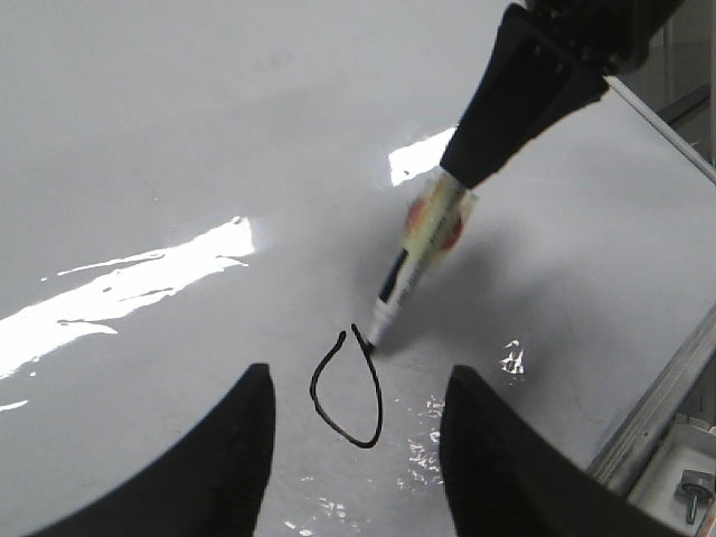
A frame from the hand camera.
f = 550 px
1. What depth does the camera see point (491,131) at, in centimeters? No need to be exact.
25 cm from the camera.
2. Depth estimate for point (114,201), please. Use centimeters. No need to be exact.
28 cm from the camera.
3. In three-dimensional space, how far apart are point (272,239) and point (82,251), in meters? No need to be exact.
~0.09 m
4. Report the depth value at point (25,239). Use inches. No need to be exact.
I'd say 10 in.
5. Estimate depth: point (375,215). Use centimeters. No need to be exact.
Maybe 35 cm.
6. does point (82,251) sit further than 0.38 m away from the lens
No.
